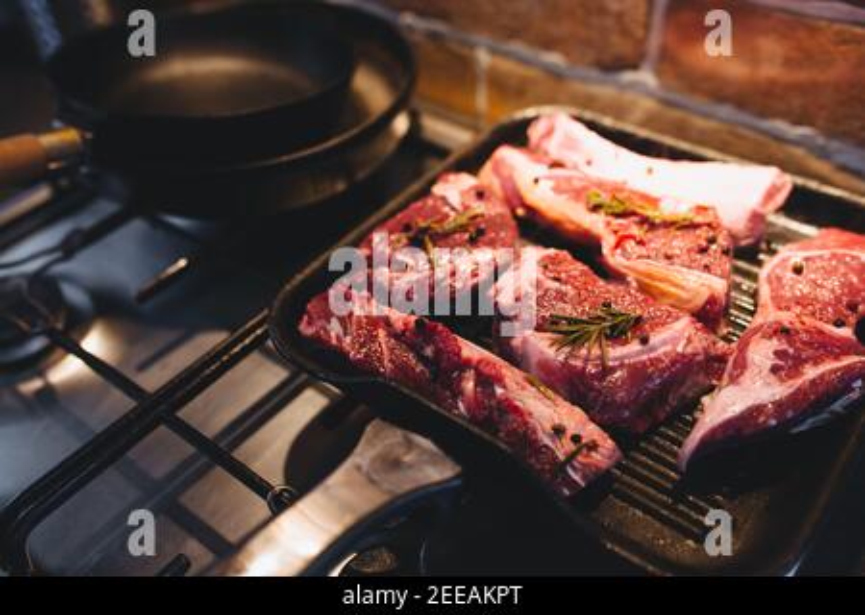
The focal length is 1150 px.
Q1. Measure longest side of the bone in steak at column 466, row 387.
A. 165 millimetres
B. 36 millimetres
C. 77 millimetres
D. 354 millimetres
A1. A

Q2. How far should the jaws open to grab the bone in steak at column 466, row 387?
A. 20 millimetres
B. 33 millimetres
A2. B

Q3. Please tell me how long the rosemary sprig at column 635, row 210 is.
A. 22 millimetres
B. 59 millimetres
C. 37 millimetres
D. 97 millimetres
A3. B

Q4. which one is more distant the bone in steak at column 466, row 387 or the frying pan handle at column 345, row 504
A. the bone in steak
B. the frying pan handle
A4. A

